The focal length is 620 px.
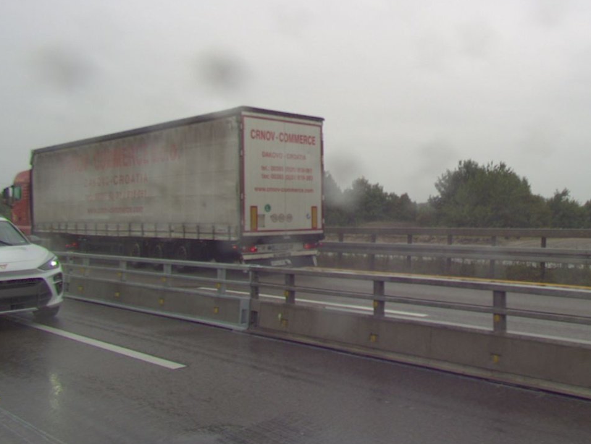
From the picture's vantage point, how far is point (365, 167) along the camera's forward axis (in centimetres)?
1495

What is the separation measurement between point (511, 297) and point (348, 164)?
5.62m

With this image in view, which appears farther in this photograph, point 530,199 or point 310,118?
point 530,199

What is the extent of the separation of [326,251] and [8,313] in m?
6.54

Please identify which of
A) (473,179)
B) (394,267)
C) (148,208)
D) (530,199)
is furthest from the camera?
(473,179)

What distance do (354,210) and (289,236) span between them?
2082 millimetres

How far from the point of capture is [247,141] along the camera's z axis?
14266 millimetres

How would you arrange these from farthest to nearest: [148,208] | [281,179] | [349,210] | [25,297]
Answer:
[148,208], [349,210], [281,179], [25,297]

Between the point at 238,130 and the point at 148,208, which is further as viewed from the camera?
the point at 148,208

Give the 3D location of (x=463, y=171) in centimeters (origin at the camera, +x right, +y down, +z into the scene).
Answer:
(1999, -585, 7143)

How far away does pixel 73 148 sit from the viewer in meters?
22.1

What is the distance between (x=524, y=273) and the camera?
543 inches

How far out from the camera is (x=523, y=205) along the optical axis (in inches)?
2449

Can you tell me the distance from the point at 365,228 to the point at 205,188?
410 cm

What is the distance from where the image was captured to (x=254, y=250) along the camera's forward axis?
1531 cm

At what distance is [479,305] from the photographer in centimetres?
968

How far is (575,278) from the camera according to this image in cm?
1258

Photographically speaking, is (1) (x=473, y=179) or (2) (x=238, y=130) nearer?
(2) (x=238, y=130)

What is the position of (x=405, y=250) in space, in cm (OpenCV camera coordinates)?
(284, 73, 1576)

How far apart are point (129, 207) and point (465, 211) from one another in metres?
48.5

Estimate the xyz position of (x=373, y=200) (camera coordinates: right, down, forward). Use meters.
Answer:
(1.89, -0.51, 14.66)

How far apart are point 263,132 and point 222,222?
8.45ft

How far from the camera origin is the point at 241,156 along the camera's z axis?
1477 centimetres
